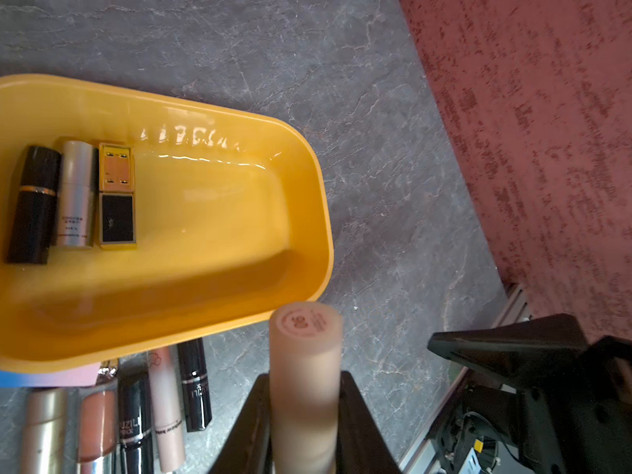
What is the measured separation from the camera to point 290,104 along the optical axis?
345 mm

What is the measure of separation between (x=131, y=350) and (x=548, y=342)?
25.2cm

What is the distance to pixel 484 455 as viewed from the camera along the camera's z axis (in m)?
0.441

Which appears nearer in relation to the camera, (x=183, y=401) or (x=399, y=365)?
(x=183, y=401)

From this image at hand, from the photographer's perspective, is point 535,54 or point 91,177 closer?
point 91,177

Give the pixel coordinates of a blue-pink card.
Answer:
[23, 379]

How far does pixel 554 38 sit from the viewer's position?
1.511 ft

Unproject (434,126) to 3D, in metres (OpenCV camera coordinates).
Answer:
(0.234, -0.207, 0.541)

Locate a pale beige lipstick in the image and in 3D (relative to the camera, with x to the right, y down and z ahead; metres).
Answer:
(305, 360), at (-0.003, 0.029, 0.067)

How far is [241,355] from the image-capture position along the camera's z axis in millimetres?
257

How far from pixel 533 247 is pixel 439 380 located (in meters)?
0.368

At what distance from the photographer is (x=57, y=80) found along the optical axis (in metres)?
0.157

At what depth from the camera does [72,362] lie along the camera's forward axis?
0.142 m

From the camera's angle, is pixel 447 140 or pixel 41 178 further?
pixel 447 140

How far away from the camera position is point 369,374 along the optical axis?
1.120ft

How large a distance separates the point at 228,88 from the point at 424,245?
0.365 metres

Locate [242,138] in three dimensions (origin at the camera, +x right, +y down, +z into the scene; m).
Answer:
(-0.071, -0.089, 0.253)

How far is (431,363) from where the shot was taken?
16.26 inches

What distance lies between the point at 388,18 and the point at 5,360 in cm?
66.4
